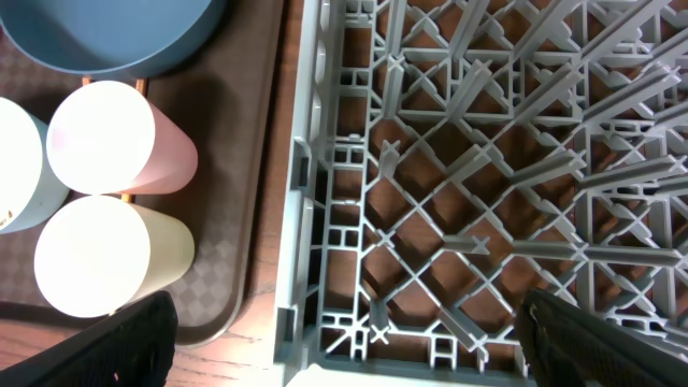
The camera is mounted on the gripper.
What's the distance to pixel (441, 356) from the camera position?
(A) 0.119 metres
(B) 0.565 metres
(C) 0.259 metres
C
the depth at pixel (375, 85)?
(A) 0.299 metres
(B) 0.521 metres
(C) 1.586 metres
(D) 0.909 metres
A
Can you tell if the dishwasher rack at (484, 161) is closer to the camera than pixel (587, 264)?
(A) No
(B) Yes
B
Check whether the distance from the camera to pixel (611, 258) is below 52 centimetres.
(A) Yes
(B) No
A
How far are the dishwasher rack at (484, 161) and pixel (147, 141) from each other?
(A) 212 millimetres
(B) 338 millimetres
A
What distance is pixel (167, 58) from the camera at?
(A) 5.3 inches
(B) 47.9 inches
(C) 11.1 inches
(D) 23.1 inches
C
